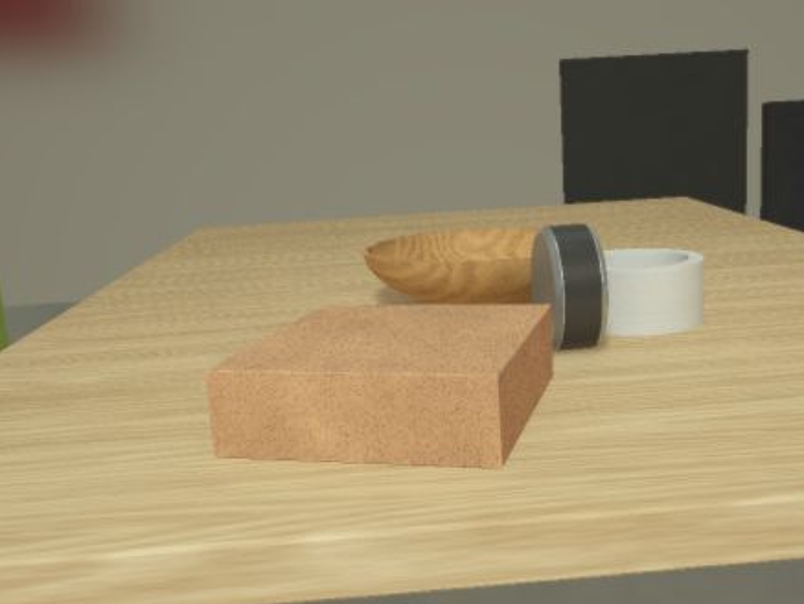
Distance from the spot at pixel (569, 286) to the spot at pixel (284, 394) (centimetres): 21.9
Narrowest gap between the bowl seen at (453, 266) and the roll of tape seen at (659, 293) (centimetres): 0.6
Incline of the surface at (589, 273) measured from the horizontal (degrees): 68
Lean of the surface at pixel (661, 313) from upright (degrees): 0
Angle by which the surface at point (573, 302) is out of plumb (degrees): 3
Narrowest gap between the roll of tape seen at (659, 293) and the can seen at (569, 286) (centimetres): 0.8
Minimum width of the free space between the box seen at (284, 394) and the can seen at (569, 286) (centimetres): 2.8
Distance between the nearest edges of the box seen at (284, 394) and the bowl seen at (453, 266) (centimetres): 12.3
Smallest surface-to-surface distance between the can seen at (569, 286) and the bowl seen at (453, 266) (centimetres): 3.5
